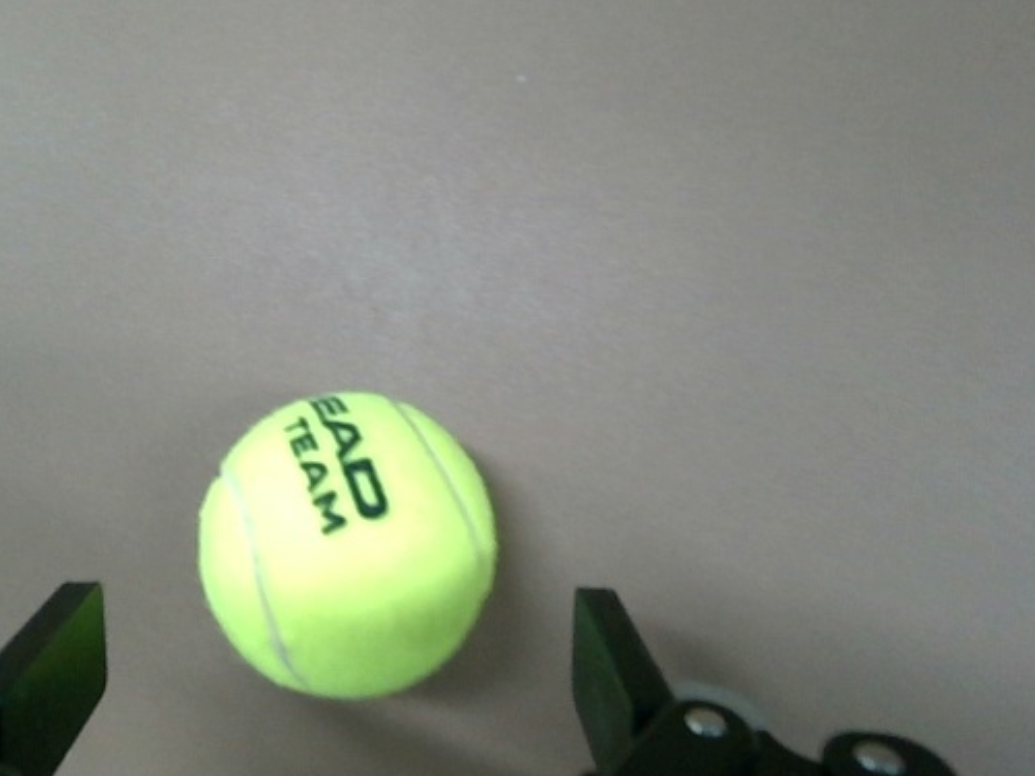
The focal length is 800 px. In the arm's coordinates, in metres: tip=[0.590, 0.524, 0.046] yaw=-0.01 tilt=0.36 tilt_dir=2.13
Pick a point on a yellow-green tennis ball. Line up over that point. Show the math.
Yellow-green tennis ball: pixel (344, 516)
Spot straight below the gripper: (346, 604)
Offset right in the picture: about 0.000 m
Offset up in the picture: about 0.017 m
Picture right, in the arm's axes = (cos(yaw), sin(yaw)) = (cos(-0.01), sin(-0.01)) = (1.000, -0.010)
Picture up, in the arm's axes = (-sin(yaw), cos(yaw)) = (0.010, 1.000)
Move = offset right * picture right + offset up * picture up = 0.000 * (1.000, -0.010) + 0.017 * (0.010, 1.000) = (0.000, 0.017) m
Target = tip + move = (0.590, 0.524) + (0.000, 0.017) = (0.590, 0.541) m
Distance to move = sqrt(0.000^2 + 0.017^2) = 0.017 m
Already lined up (within 0.02 m)? 0.017 < 0.02, so yes
